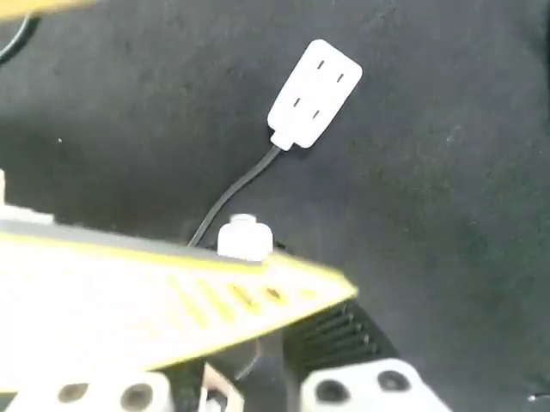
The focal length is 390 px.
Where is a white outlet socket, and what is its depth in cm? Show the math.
Pixel: (314, 93)
Edge pixels: (278, 146), (340, 52)
Apparent size = √((340 − 278)² + (146 − 52)²) = 113 px
Physical size ≈ 6.1 cm
Distance from the camera = focal length × physical size / apparent size = 390 × 6.1 / 113 = 21.1 cm
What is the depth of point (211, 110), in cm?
22.3
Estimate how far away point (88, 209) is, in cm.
23.9
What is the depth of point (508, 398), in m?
0.297
